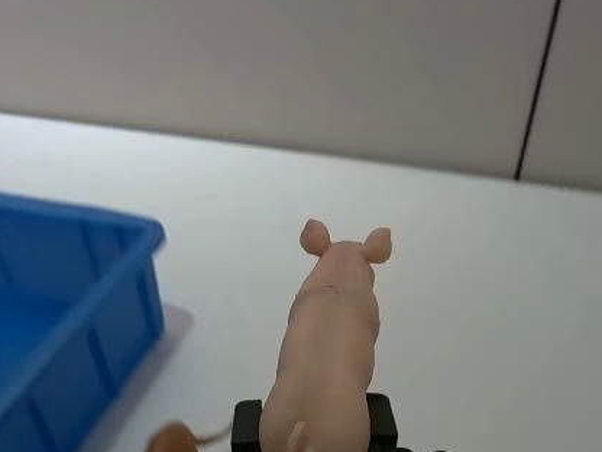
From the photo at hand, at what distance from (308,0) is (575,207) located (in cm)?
26.8

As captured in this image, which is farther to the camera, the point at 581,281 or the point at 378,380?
the point at 581,281

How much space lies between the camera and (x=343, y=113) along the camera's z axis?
20.42 inches

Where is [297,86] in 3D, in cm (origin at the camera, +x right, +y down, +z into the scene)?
(-0.3, -12.4, 52.0)

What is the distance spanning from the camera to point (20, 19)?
1.872 ft

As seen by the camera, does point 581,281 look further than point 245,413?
Yes

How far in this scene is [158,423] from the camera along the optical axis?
290 mm

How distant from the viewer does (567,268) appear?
38.8cm

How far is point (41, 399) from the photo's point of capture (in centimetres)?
23.9

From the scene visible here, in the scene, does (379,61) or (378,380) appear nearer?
(378,380)

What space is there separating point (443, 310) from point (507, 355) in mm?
49

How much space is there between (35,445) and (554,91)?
1.390 ft

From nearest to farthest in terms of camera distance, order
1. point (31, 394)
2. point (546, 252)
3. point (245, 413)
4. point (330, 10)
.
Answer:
point (245, 413)
point (31, 394)
point (546, 252)
point (330, 10)

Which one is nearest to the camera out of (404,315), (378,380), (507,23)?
(378,380)

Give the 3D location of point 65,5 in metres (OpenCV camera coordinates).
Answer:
(-0.221, -0.207, 0.547)

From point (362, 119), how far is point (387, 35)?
0.076m

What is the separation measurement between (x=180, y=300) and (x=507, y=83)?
302 millimetres

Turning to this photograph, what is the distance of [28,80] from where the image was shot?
60.9cm

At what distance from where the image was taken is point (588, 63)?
1.406ft

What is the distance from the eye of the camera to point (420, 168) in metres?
0.519

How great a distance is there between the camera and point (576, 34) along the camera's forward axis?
42.2 centimetres

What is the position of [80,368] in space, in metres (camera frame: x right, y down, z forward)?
(-0.105, 0.068, 0.265)

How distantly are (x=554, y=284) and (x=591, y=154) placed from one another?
14.4 cm
